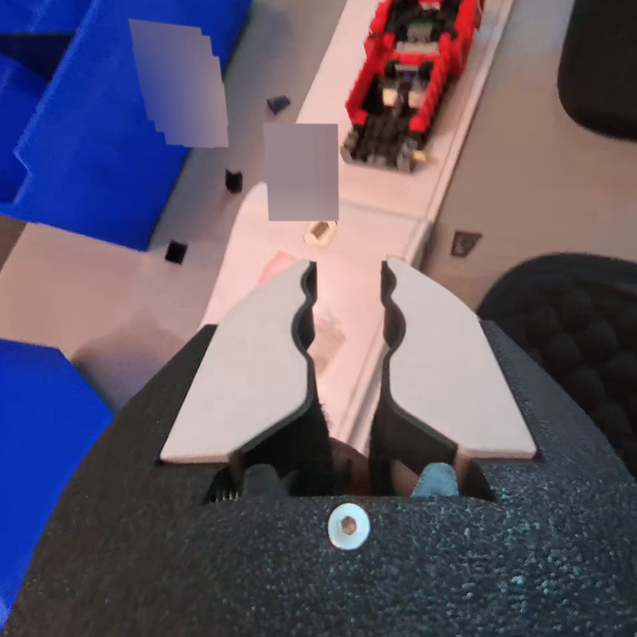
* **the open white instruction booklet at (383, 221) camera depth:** 21 cm
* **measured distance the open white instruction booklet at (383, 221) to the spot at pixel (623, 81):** 14 cm
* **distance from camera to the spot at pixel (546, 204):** 18 cm
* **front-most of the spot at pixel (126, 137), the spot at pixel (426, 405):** The spot at pixel (426, 405)
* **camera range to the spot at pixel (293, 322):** 10 cm
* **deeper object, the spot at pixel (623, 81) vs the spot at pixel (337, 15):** The spot at pixel (337, 15)
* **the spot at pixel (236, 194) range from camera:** 27 cm
